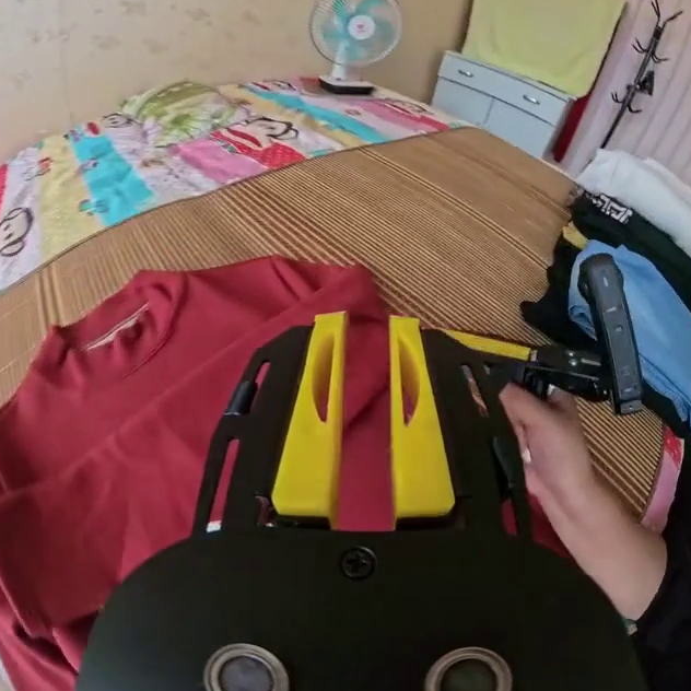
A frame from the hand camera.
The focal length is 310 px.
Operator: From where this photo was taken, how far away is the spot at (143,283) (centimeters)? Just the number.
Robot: 35.2
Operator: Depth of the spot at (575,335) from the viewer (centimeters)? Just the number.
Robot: 36.7
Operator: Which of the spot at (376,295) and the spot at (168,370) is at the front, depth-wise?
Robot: spot at (168,370)
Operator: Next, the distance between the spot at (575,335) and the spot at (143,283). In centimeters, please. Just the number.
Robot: 59.9
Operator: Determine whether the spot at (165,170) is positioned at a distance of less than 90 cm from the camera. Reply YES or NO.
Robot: YES
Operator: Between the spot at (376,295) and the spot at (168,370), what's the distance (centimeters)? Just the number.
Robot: 26.7
